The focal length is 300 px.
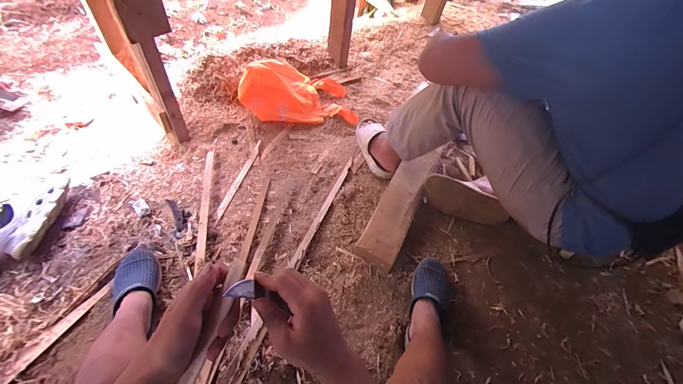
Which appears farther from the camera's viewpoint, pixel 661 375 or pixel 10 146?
pixel 10 146

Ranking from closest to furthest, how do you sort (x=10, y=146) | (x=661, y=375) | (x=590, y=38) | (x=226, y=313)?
(x=226, y=313), (x=590, y=38), (x=661, y=375), (x=10, y=146)

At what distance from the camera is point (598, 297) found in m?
0.909

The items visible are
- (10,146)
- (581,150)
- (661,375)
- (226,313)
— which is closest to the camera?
(226,313)

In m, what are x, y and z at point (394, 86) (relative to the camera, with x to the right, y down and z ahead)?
(0.275, -0.551, 1.585)

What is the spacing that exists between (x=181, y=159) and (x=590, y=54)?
121.9 cm

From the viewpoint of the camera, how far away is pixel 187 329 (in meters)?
0.294

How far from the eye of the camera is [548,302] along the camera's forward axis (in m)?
0.880

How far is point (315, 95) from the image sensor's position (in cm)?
138.8

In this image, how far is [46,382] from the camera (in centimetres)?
67.7

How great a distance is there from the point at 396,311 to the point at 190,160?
0.892 metres

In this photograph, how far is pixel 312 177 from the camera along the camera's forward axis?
1.120 meters

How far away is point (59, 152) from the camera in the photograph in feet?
4.865

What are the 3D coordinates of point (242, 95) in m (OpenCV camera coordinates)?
(-0.385, -0.376, 1.177)

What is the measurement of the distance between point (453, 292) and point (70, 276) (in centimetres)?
106.6

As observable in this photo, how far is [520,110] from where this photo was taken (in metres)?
0.675

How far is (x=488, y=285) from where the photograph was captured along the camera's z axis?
90.5 cm

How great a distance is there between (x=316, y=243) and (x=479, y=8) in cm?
228.6

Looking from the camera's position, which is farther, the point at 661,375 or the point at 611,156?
the point at 661,375

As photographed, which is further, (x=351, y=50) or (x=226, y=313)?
(x=351, y=50)

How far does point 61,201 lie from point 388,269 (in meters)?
1.048

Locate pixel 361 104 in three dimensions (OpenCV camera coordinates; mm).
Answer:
(96, -424, 1463)

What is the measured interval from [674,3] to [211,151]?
1.229 metres
